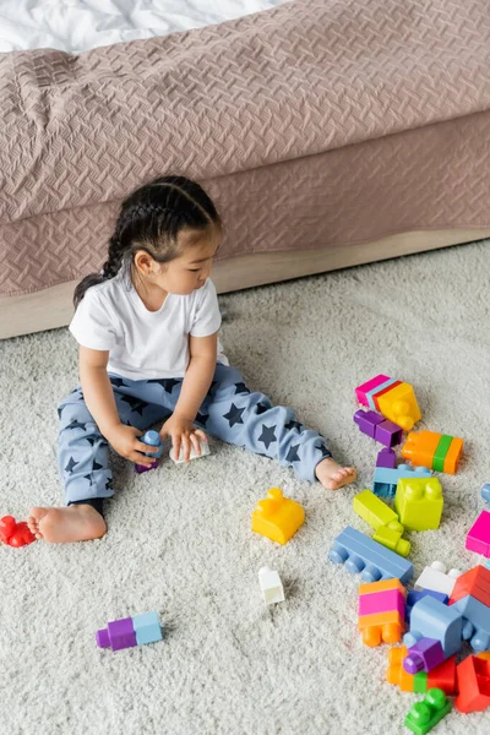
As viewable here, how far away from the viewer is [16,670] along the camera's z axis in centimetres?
119

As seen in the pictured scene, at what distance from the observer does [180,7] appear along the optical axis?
1950mm

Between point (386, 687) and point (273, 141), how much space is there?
39.1 inches

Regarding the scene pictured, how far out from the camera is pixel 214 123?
1.62 meters

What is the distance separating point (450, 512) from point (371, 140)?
0.76 meters

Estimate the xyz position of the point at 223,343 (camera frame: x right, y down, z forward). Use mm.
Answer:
(-43, -48, 1754)

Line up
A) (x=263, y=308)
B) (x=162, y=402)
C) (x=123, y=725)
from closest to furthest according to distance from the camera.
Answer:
(x=123, y=725) → (x=162, y=402) → (x=263, y=308)

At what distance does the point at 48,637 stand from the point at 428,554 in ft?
1.87

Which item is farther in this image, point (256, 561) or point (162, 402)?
point (162, 402)

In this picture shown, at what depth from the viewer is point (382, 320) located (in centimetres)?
177

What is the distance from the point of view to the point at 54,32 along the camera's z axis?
6.26 feet

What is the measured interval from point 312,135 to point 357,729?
1.06 m

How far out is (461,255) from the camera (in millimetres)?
1908

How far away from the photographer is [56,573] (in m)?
1.31

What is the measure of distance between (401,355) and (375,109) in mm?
478

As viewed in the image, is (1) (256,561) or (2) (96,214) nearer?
(1) (256,561)

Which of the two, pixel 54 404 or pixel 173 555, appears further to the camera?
pixel 54 404

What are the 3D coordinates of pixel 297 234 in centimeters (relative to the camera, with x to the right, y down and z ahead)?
(11, -27, 179)

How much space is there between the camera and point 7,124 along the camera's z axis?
5.20ft

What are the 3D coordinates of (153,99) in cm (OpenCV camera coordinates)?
(-17, -51, 164)

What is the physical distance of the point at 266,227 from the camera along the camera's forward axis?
1.76 m

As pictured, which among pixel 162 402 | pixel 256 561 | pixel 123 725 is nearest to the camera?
pixel 123 725

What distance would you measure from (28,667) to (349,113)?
1130 mm
